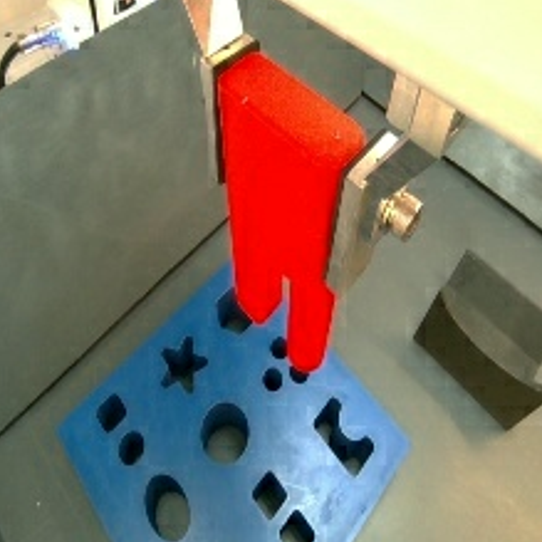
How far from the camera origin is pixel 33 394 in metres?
0.38

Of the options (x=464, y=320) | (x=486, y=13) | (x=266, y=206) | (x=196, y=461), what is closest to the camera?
(x=486, y=13)

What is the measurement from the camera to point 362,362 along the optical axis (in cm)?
43.2

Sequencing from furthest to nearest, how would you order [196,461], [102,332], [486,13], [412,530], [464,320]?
1. [464,320]
2. [102,332]
3. [412,530]
4. [196,461]
5. [486,13]

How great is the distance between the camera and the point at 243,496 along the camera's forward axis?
12.44 inches

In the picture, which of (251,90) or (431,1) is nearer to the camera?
(431,1)

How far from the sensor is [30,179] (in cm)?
37.6

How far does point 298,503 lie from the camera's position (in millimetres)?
316

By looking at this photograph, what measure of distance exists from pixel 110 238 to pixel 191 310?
4.59 inches

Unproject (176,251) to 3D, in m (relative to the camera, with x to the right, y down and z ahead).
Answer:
(-0.114, -0.018, 0.469)

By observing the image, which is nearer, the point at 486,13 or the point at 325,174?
the point at 486,13

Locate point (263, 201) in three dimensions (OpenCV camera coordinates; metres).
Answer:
(-0.003, -0.019, 0.143)

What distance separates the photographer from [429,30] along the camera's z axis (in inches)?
2.78

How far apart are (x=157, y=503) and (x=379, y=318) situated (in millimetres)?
285

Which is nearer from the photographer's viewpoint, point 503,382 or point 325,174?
point 325,174

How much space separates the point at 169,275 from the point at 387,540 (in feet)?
1.04

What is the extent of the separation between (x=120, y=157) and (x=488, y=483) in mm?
459

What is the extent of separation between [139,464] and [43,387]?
0.14 meters

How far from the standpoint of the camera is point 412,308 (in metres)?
0.47

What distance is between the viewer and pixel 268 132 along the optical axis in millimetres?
125

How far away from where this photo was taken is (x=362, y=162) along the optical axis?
11.0cm

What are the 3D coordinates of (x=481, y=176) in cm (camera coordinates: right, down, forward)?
(30.2, -10.1, 56.6)

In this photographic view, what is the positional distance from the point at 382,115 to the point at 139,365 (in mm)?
474
